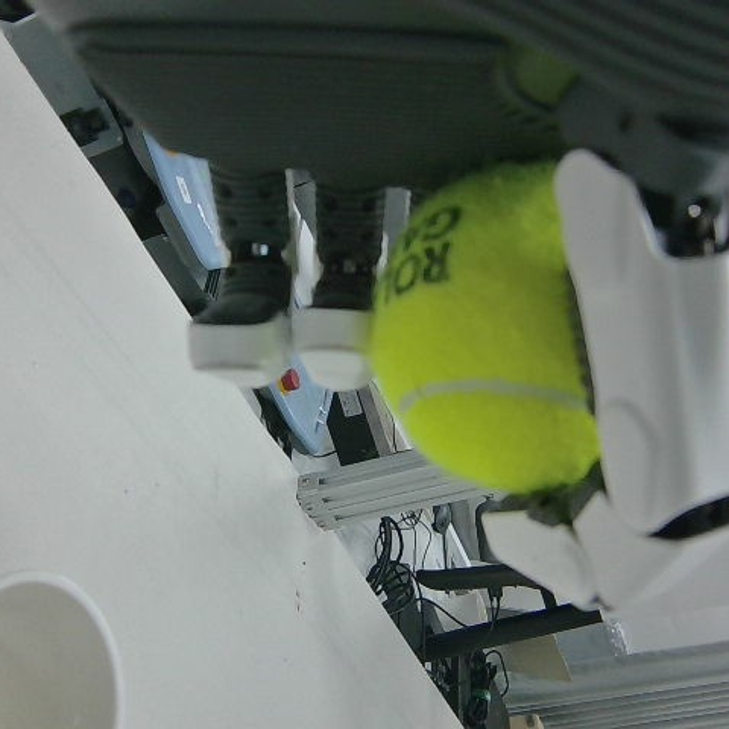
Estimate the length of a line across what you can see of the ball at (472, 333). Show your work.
Physical span ≈ 4.8 cm
Opposite edges: (449, 188), (498, 490)
Span in the image = √((498 − 449)² + (490 − 188)²) = 306 px
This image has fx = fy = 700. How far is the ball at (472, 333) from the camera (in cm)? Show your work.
Distance = focal length × physical span / span in the image = 700 × 4.8 / 306 = 11.0 cm
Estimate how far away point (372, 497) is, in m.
0.72
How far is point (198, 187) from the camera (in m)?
0.68
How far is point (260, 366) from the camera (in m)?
0.14
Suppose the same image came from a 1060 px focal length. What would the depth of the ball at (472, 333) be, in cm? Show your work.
Distance = focal length × physical span / span in the image = 1060 × 4.8 / 306 = 16.6 cm
